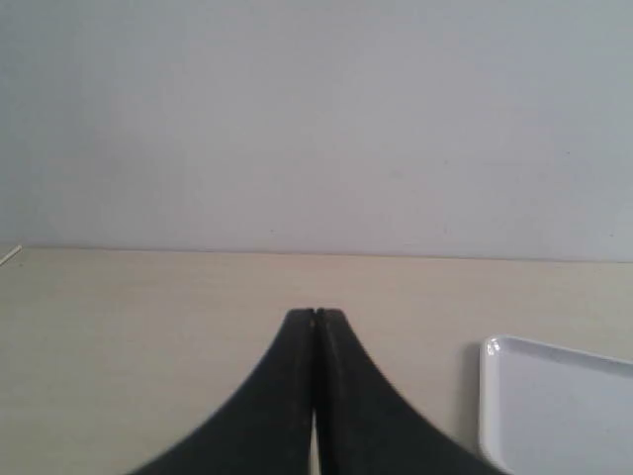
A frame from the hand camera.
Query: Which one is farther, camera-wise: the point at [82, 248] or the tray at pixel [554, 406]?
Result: The point at [82, 248].
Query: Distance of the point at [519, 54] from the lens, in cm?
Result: 55.6cm.
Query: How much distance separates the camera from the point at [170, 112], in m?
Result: 0.594m.
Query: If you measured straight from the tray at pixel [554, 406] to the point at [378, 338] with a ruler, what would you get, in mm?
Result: 168mm.
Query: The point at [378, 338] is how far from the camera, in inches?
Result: 20.0in.
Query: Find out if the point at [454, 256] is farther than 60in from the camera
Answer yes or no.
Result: No.
